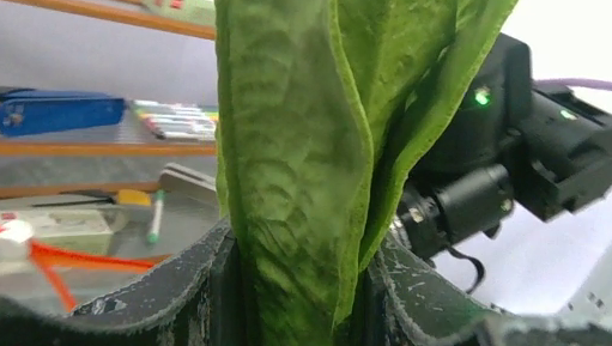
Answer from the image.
Q1. Please tell me the depth of the spot at pixel (159, 135) as seen from the camera.
A1. Close to 61.9 centimeters.

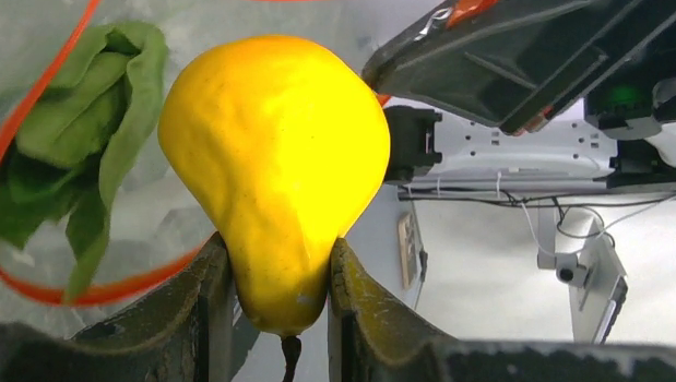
Q2. Please tell me the depth of the spot at pixel (602, 277) as seen from the camera.
A2. Close to 79.3 centimeters.

